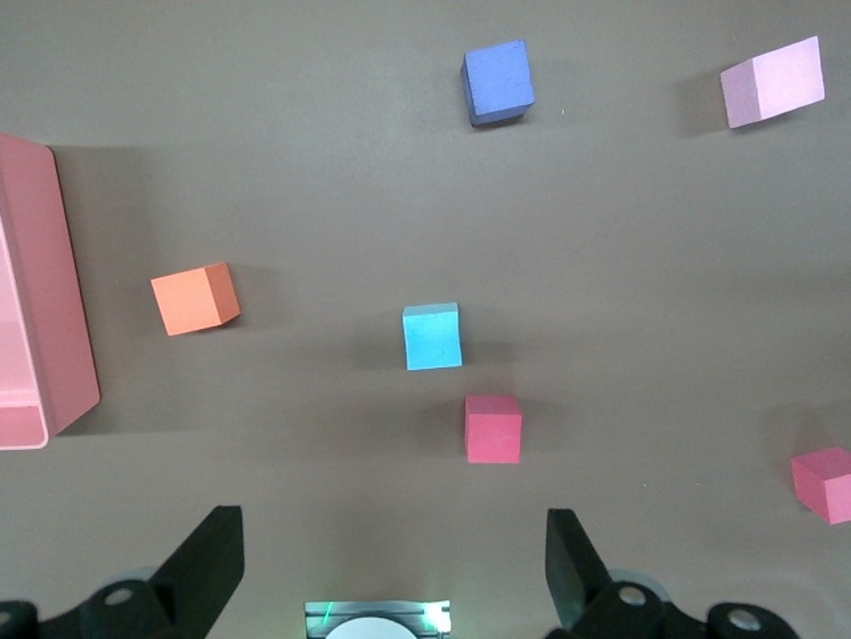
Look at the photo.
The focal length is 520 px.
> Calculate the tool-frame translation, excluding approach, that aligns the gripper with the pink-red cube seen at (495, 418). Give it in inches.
Shift 3.2 inches right and 2.9 inches down.
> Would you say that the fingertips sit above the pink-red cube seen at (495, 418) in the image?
No.
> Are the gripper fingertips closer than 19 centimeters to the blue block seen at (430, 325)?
No.
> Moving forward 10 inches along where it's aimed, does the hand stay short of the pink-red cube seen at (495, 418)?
Yes.
